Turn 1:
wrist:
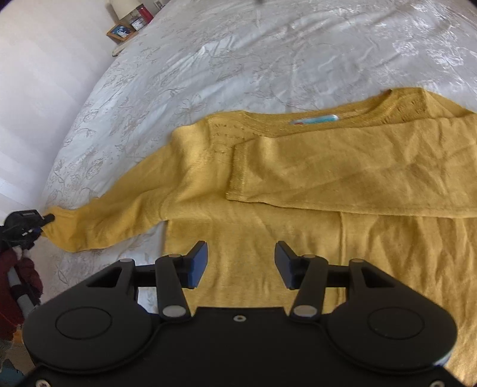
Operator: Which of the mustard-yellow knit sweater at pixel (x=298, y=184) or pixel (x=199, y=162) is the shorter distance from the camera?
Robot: mustard-yellow knit sweater at pixel (x=298, y=184)
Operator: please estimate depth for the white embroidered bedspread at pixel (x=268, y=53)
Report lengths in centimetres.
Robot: 35.3
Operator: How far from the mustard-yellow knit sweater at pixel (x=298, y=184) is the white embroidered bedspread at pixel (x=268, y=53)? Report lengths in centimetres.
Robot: 28.1
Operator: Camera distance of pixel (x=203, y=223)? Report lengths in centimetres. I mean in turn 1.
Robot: 25.7
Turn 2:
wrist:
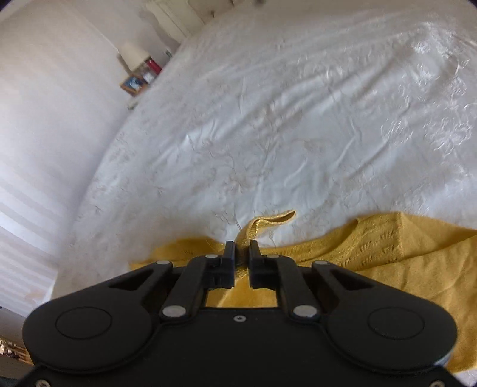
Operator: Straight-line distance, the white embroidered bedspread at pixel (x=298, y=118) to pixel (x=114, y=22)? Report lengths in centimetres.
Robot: 193.8
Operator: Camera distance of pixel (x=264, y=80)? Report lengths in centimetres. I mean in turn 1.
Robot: 32.4
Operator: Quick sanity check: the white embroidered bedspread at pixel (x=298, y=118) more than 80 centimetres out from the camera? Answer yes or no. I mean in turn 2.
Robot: No.
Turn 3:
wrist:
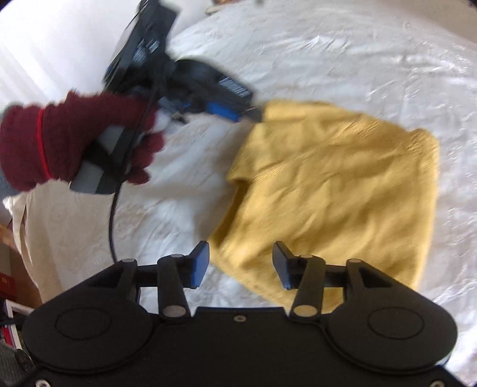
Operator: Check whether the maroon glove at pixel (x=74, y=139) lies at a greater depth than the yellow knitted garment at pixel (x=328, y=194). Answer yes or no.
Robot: No.
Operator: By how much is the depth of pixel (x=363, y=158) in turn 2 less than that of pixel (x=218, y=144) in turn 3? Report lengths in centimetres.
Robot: 4.4
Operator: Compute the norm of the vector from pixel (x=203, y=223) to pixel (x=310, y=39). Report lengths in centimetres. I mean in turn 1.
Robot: 38.0
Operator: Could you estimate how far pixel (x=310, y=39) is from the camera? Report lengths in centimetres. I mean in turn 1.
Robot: 33.0
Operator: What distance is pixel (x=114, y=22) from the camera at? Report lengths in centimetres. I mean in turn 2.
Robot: 120.7
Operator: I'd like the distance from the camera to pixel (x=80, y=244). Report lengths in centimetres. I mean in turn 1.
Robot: 33.9
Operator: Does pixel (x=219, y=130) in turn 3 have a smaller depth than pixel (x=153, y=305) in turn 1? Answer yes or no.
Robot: No.
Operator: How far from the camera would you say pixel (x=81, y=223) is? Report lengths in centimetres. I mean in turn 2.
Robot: 59.3
